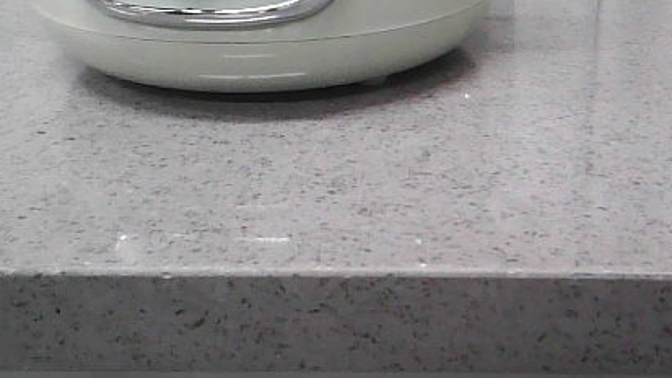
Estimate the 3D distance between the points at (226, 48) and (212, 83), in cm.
2.2
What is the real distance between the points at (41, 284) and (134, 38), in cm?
13.0
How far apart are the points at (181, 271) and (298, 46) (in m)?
0.126
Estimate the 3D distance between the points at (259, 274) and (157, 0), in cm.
13.9
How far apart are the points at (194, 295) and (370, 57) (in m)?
0.148
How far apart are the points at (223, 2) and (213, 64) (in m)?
0.032
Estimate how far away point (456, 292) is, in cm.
25.4
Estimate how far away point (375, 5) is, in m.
0.353
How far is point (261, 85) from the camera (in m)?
0.356
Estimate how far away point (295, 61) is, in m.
0.349
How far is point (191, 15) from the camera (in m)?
0.328
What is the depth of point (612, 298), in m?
0.254
